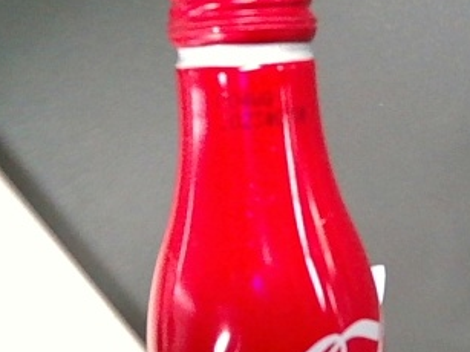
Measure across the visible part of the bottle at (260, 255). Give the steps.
Real size ≈ 4.1 cm
Opposite edges: (159, 255), (366, 255)
Size in the image = 366 - 159 = 207 px
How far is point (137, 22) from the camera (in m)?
0.329
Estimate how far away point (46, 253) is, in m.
0.353
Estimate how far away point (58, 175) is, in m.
0.347
